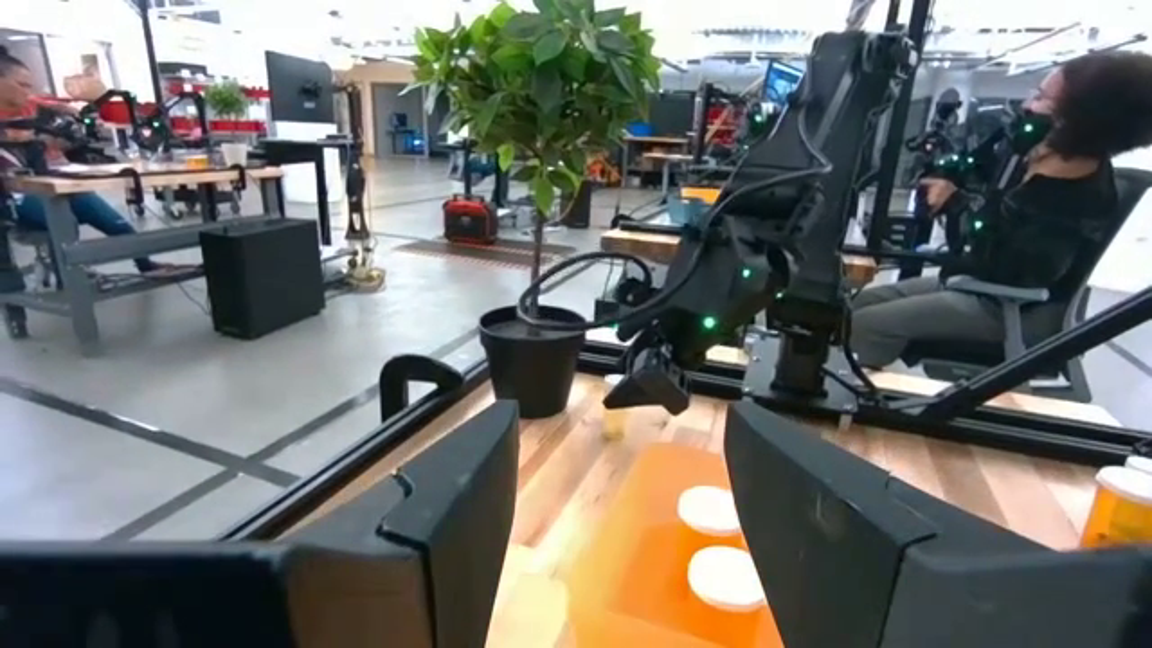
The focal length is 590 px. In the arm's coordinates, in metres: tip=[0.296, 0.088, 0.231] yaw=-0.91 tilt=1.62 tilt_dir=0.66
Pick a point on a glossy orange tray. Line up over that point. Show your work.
Glossy orange tray: at (621, 578)
Going straight down, the gripper lands: below the image
Gap right in the image ≈ 0.025 m
Gap up in the image ≈ 0.228 m
Image right, in the arm's axes = (cos(yaw), sin(yaw)) = (cos(-0.91), sin(-0.91)) = (0.614, -0.790)
Image up, in the arm's axes = (-sin(yaw), cos(yaw)) = (0.790, 0.614)
Move = gap right × image right + gap up × image up = 0.025 × (0.614, -0.790) + 0.228 × (0.790, 0.614) = (0.195, 0.120) m
Target = tip + move = (0.296, 0.088) + (0.195, 0.120) = (0.491, 0.208) m
Distance to move = √(0.195² + 0.120²) = 0.229 m
Lined up to begin with (within 0.02 m)? 0.229 ≥ 0.02, so no
